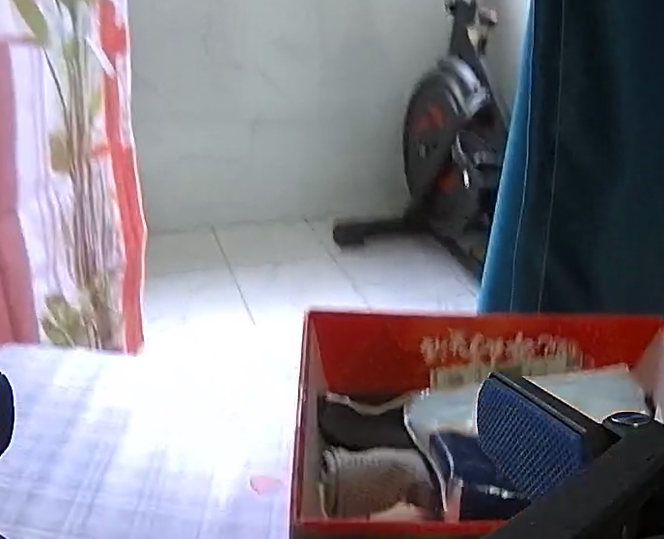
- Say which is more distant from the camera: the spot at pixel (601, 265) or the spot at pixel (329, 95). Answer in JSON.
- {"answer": "spot at pixel (329, 95)"}
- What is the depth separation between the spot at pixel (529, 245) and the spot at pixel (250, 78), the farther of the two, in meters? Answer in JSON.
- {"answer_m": 1.5}
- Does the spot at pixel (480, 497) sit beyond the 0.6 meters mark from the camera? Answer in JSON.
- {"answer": false}
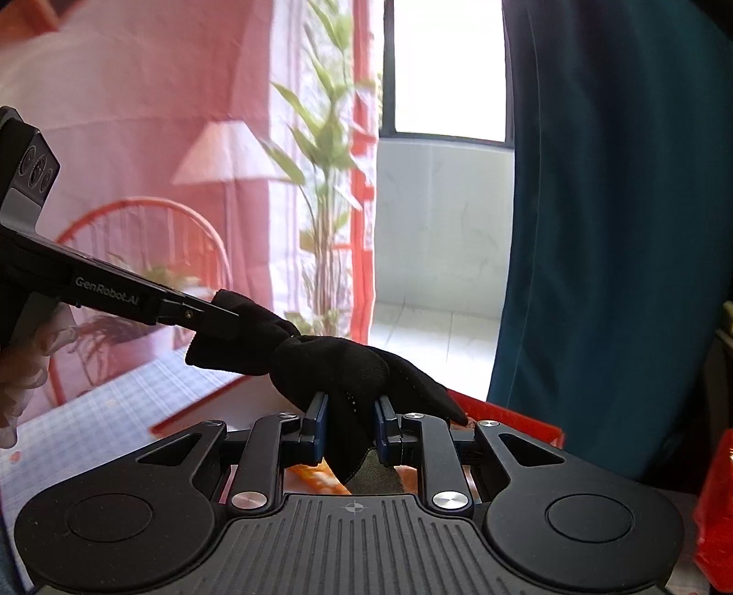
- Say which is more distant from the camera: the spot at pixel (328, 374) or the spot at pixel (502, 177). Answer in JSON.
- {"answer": "spot at pixel (502, 177)"}
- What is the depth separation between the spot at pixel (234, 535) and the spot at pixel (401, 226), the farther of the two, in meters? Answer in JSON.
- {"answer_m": 1.9}
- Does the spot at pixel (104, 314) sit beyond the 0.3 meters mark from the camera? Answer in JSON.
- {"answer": true}
